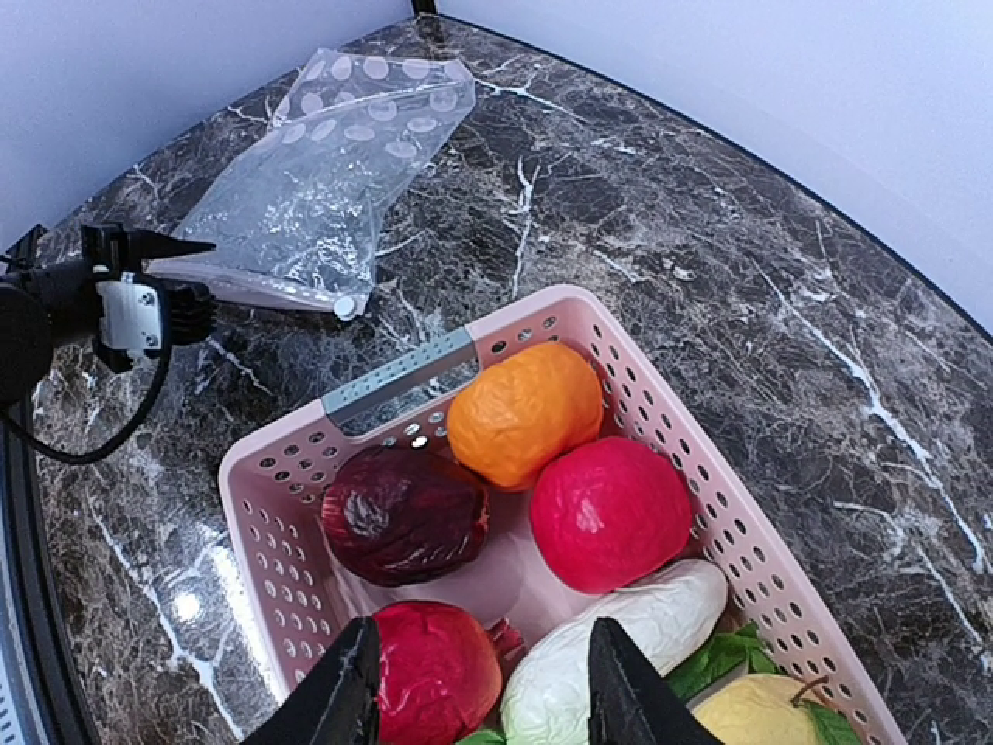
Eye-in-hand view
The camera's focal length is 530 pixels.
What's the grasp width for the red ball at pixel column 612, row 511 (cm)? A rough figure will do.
7 cm
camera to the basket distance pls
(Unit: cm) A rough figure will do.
26 cm
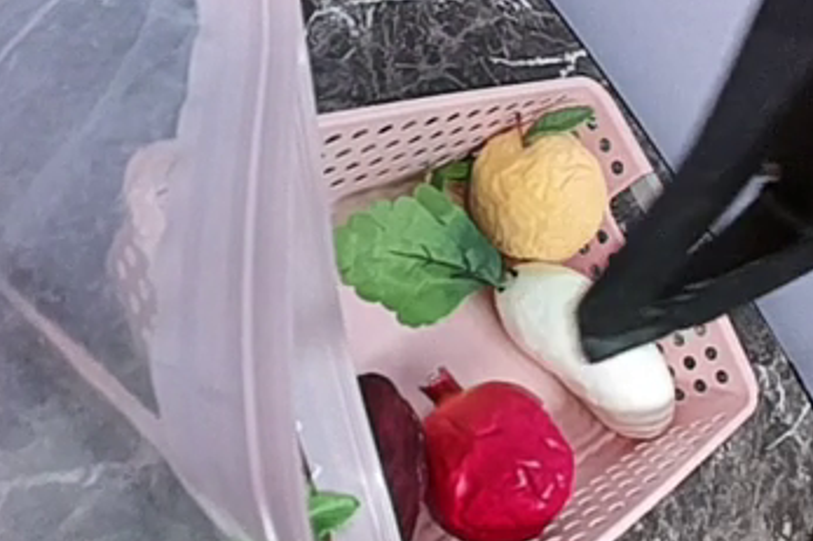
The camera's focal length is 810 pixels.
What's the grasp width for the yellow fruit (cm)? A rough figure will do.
7 cm
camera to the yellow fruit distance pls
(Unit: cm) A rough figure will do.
40 cm
